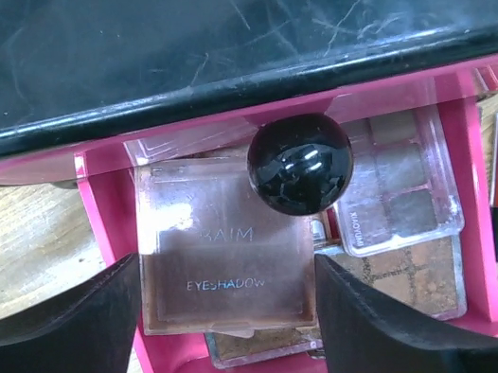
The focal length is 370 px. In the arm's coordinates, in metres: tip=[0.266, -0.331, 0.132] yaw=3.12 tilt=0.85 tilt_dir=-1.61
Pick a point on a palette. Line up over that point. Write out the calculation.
Palette: at (228, 261)
Where the gripper would land: (229, 262)
Error right in the image ≈ 0.000 m
Error up in the image ≈ 0.000 m
Image right, in the arm's axes = (cos(yaw), sin(yaw)) = (cos(3.12), sin(3.12)) = (-1.000, 0.022)
Image up, in the arm's axes = (-sin(yaw), cos(yaw)) = (-0.022, -1.000)
Move = error right × image right + error up × image up = 0.000 × (-1.000, 0.022) + 0.000 × (-0.022, -1.000) = (0.000, 0.000) m
New position = tip + move = (0.266, -0.331) + (0.000, 0.000) = (0.266, -0.331) m
Length of the move = √(0.000² + 0.000²) = 0.000 m
Already lined up (within 0.02 m)? 0.000 < 0.02, so yes
